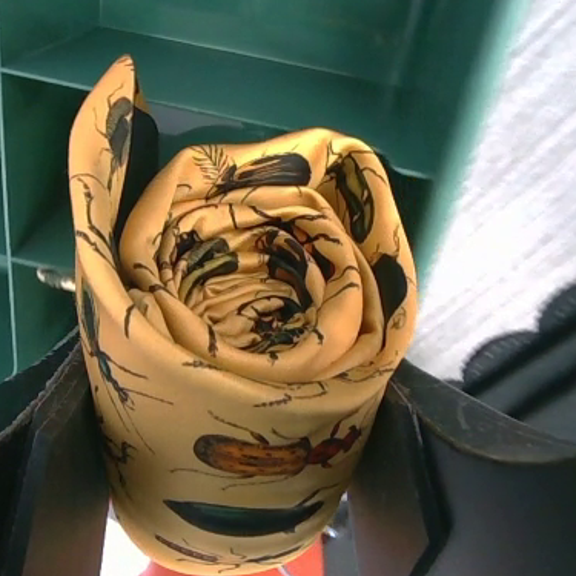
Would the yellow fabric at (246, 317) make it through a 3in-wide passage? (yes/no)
Yes
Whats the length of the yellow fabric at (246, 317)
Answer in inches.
3.1in
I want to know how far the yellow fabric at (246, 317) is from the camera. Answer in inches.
4.3in
